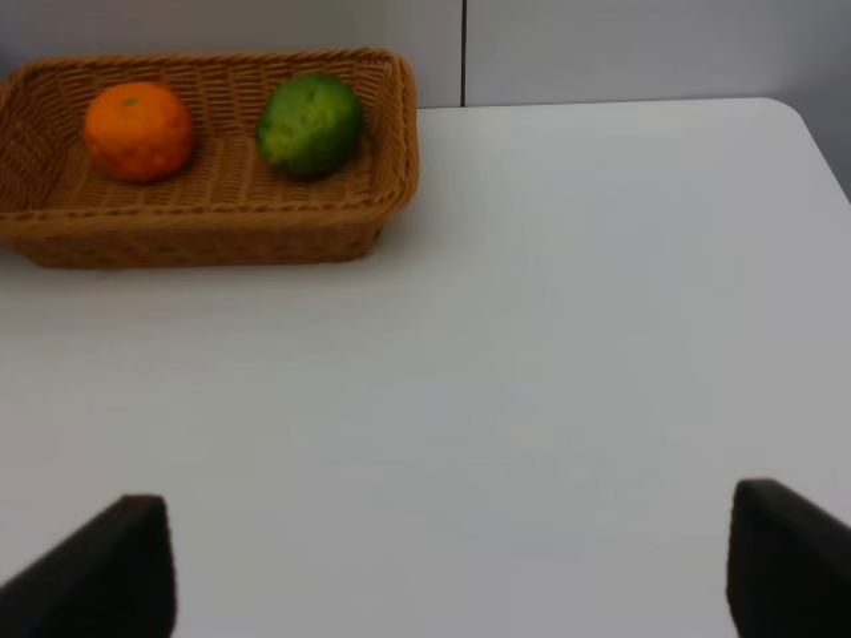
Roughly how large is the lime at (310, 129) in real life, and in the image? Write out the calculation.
True span ≈ 7.9 cm
Edges: (289, 173), (336, 78)
Apparent span = √((336 − 289)² + (173 − 78)²) = 106 px
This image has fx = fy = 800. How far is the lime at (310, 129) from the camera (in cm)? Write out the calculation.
Distance = focal length × true span / apparent span = 800 × 7.9 / 106 = 59.6 cm
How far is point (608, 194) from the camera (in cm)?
60.6
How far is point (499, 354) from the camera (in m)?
0.49
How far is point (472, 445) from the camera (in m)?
0.45
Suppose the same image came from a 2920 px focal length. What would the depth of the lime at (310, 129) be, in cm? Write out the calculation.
Distance = focal length × true span / apparent span = 2920 × 7.9 / 106 = 217.6 cm
